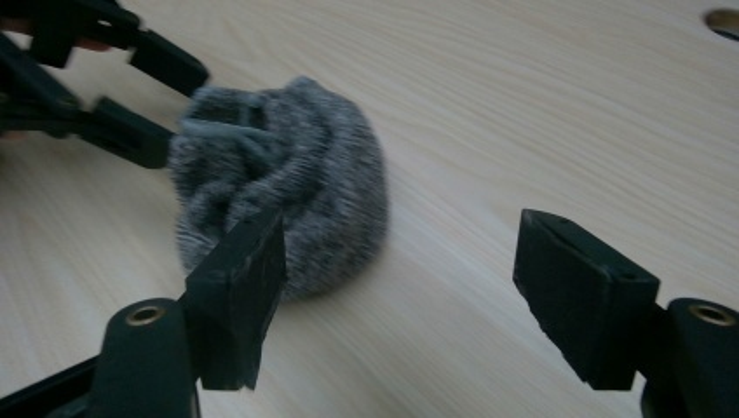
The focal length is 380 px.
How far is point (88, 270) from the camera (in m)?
0.185
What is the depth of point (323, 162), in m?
0.173
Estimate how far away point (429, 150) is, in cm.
22.6
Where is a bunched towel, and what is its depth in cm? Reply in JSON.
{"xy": [281, 199], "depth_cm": 16.8}
